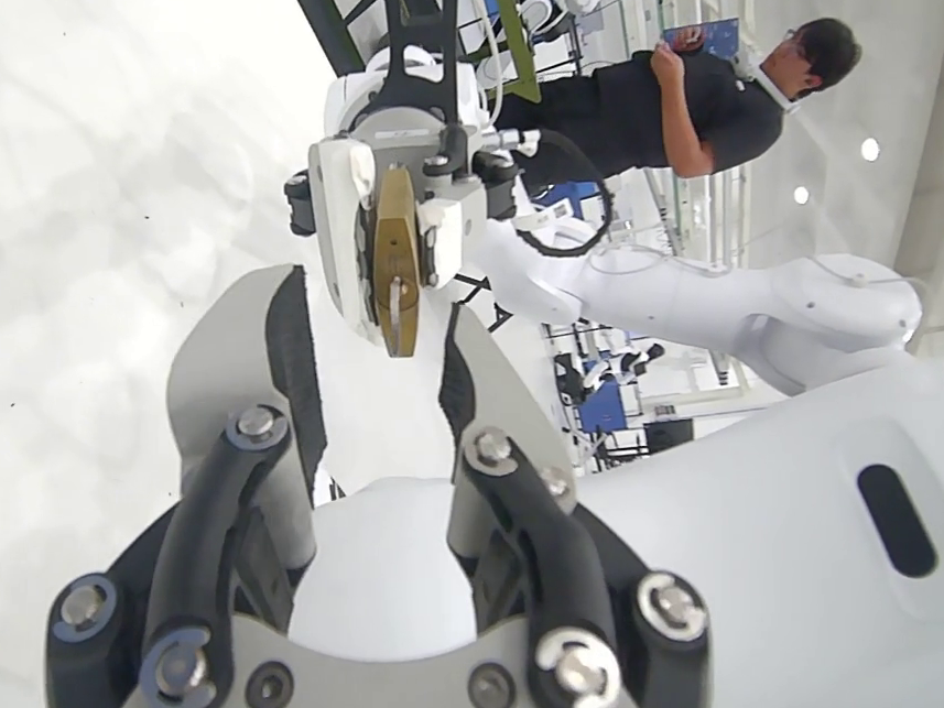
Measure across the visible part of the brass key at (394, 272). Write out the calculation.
Physical size: about 5.4 cm
Opposite edges: (390, 169), (399, 357)
Apparent size = sqrt((399 - 390)^2 + (357 - 169)^2) = 188 px
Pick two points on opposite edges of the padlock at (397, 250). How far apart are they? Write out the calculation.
Physical size: about 5.5 cm
Opposite edges: (397, 167), (397, 357)
Apparent size = 357 - 167 = 190 px
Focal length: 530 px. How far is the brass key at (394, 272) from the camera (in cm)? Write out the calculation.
Distance from the camera = focal length * physical size / apparent size = 530 * 5.4 / 188 = 15.2 cm
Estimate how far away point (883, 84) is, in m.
3.95
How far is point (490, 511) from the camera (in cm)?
8.2
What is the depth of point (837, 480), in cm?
32.4
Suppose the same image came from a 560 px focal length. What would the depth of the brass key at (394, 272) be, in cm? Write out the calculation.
Distance from the camera = focal length * physical size / apparent size = 560 * 5.4 / 188 = 16.1 cm
